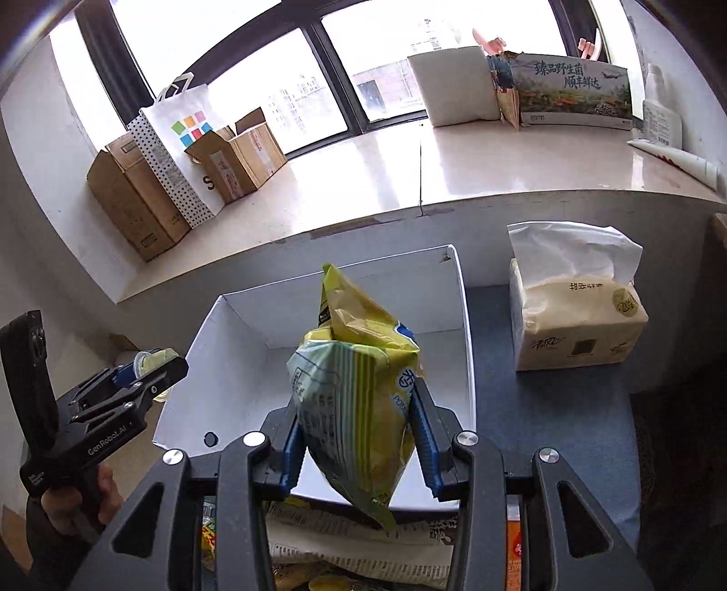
(1) What's the distance from my viewpoint to the tissue pack at <577, 318> (cm)? Roughly is fine.
Solution: 18 centimetres.
(2) The yellow-green chip bag at <355, 387> — depth (cm)? Roughly is fine.
Solution: 8 centimetres.
(3) Depth-wise, the point at <523, 200> or the point at <141, 242>: which comes first?
Solution: The point at <523, 200>.
(4) I want to know how far the point at <242, 203> is from the camera. Report lengths in cm. Roughly is fine.
Solution: 60 centimetres.
(5) Range to the point at <302, 191> (cm)? Roughly is fine.
Solution: 46 centimetres.
(6) Where along the depth axis is the point at <148, 241>, counting from the camera (cm)? Roughly is fine.
Solution: 66 centimetres.
(7) Are the camera and the point at <311, 278> separated by more than 20 centimetres?
Solution: Yes.
(8) what is distance of the point at <476, 262> to the camera
Report lengths in cm. Roughly is fine.
Solution: 32 centimetres.
